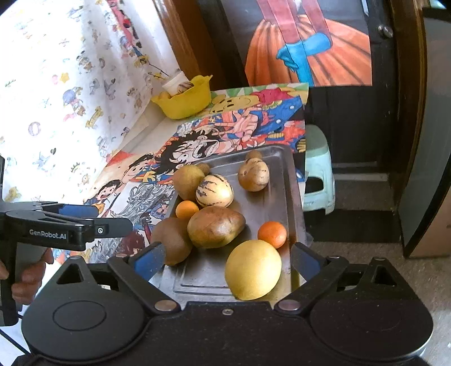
The yellow lemon-like fruit is approximately 0.058 m in width.
The brownish mango appears at a camera distance of 0.239 m.
